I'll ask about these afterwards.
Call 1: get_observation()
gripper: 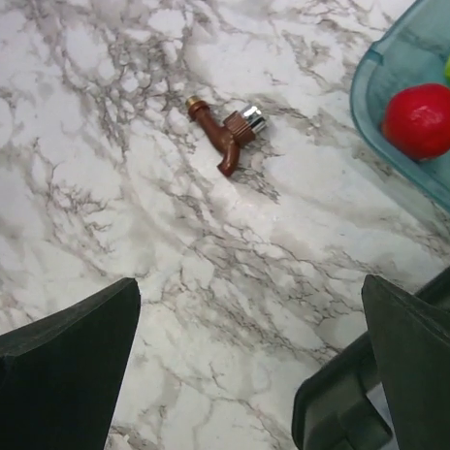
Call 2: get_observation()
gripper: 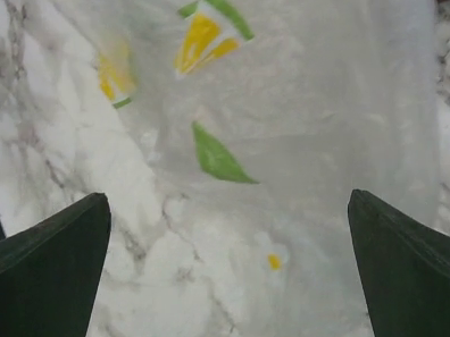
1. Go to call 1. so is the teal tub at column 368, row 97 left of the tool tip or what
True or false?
False.
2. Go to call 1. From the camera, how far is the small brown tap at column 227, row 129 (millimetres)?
Approximately 432 mm.
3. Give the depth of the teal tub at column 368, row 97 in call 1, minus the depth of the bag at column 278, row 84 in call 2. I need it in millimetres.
102 mm.
